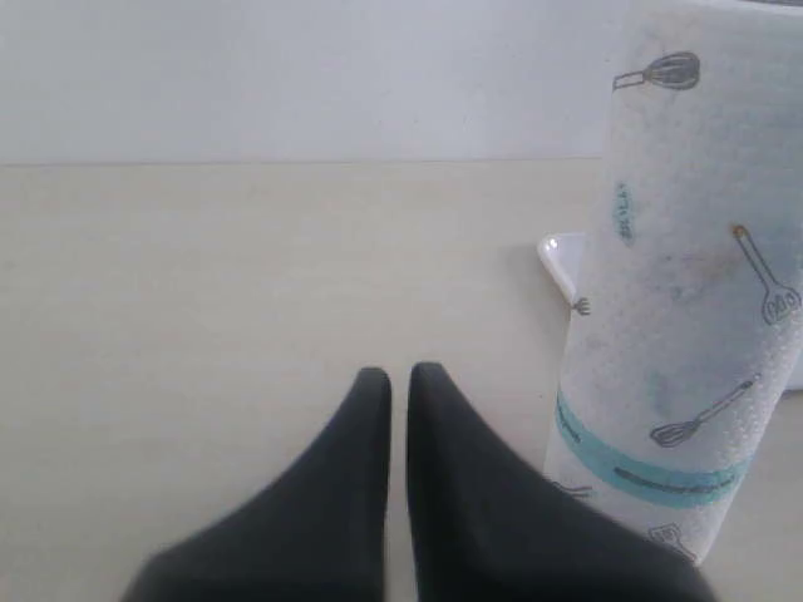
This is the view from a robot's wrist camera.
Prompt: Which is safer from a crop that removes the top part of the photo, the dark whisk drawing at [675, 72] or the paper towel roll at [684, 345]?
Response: the paper towel roll

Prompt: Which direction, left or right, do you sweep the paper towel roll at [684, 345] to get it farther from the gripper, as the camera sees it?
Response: right

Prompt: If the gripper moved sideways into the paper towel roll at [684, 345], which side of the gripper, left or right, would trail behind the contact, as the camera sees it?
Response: left

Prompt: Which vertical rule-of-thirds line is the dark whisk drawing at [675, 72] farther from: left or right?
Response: left

